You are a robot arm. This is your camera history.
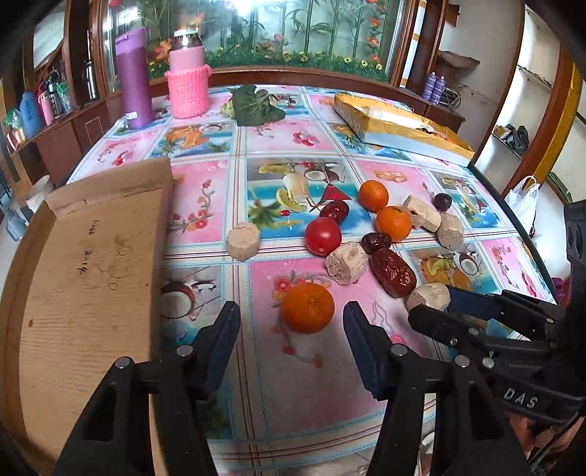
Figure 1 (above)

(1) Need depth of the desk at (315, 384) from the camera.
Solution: 122 millimetres
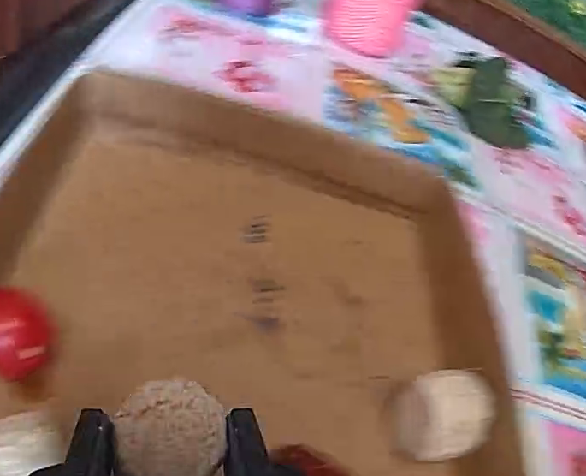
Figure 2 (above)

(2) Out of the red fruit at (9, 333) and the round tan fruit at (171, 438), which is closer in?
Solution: the round tan fruit
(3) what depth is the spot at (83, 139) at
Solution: 258 millimetres
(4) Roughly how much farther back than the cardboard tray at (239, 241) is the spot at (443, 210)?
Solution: 39 millimetres
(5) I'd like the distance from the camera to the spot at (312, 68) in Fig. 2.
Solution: 416 millimetres
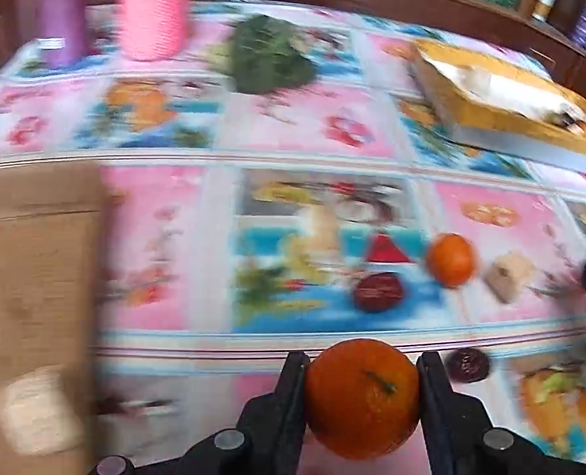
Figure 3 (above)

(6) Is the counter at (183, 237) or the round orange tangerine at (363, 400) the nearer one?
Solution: the round orange tangerine
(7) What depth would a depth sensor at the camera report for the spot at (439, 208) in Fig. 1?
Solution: 247 millimetres
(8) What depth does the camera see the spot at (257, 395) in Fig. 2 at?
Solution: 190 millimetres
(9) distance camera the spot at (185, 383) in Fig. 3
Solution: 175 millimetres
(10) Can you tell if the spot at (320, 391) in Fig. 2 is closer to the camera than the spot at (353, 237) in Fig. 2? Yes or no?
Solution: yes
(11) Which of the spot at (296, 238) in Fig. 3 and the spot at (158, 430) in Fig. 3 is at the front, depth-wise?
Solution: the spot at (158, 430) in Fig. 3
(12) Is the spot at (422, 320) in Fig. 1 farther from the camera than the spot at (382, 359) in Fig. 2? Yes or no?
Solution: no
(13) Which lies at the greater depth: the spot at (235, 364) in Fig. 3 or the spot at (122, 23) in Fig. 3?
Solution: the spot at (122, 23) in Fig. 3
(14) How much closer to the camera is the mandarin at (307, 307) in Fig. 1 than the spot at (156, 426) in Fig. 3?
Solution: 31 millimetres
